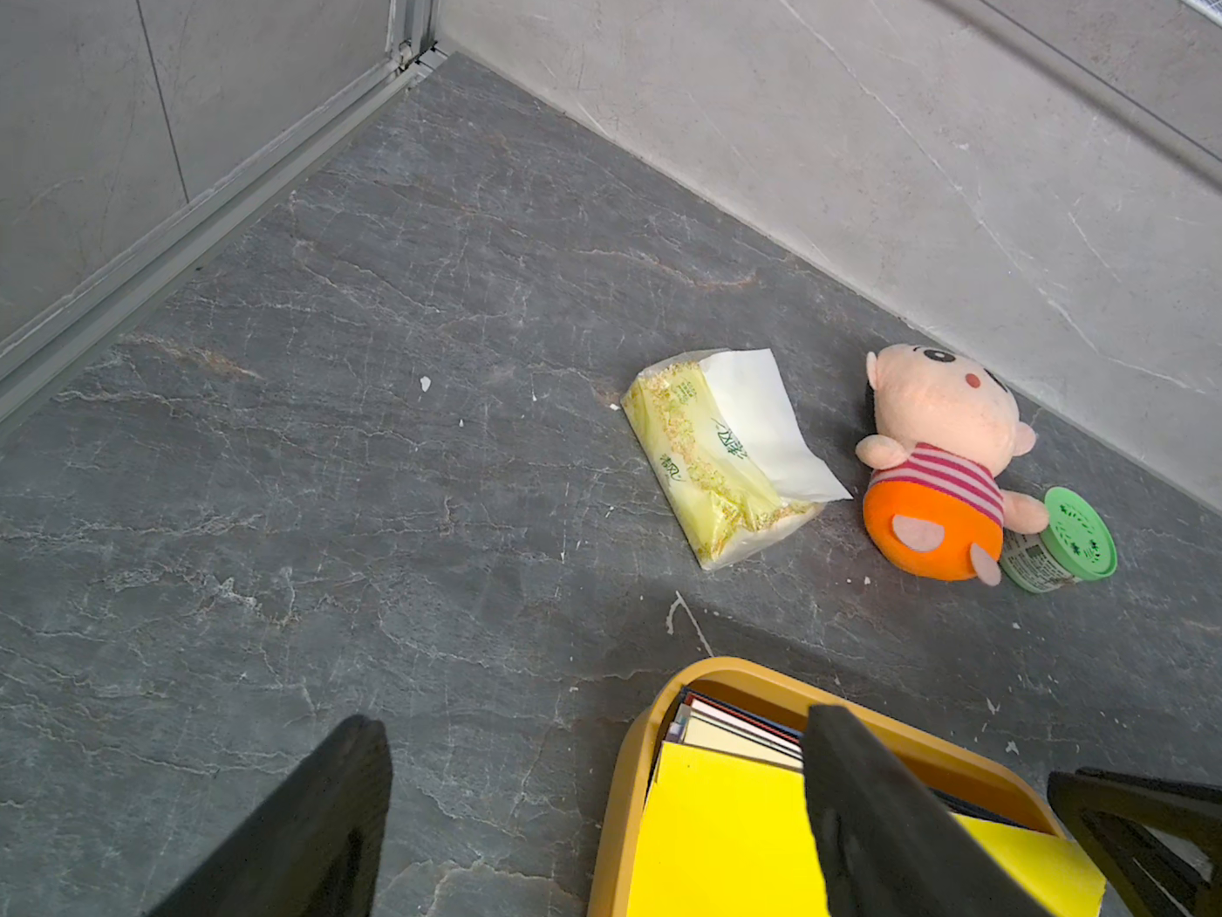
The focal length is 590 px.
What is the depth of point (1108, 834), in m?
0.239
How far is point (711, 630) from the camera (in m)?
0.360
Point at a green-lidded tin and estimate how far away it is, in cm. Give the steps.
Position in the image: (1054, 559)
Endpoints: (1021, 587), (1097, 515)
Size in pixels = √((1097 − 1021)² + (587 − 515)²) = 105 px
Actual size ≈ 7.9 cm
Depth = focal length × actual size / size in pixels = 590 × 7.9 / 105 = 44.4 cm
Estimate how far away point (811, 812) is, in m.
0.097
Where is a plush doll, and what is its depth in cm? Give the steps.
Position in the image: (949, 435)
Endpoints: (944, 579), (963, 357)
Size in pixels = √((963 − 944)² + (579 − 357)²) = 223 px
Actual size ≈ 15.3 cm
Depth = focal length × actual size / size in pixels = 590 × 15.3 / 223 = 40.5 cm
